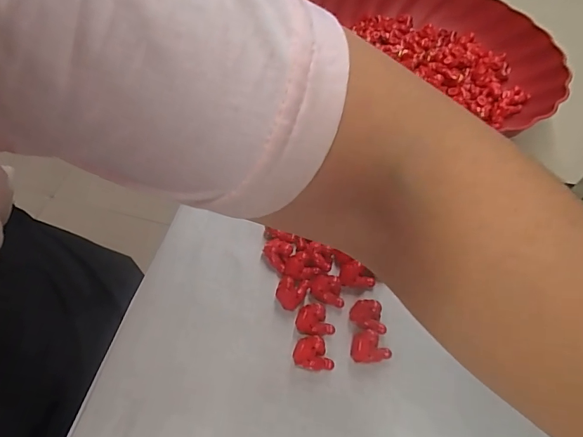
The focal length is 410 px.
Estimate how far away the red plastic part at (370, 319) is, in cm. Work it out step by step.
Opposite edges: (349, 317), (381, 317)
Real span ≈ 2.0 cm
Span in pixels = 381 - 349 = 32 px
Depth = focal length * real span / span in pixels = 410 * 2.0 / 32 = 25.6 cm
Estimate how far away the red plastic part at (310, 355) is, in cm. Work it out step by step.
Opposite edges: (293, 361), (333, 361)
Real span ≈ 2.4 cm
Span in pixels = 333 - 293 = 40 px
Depth = focal length * real span / span in pixels = 410 * 2.4 / 40 = 24.6 cm
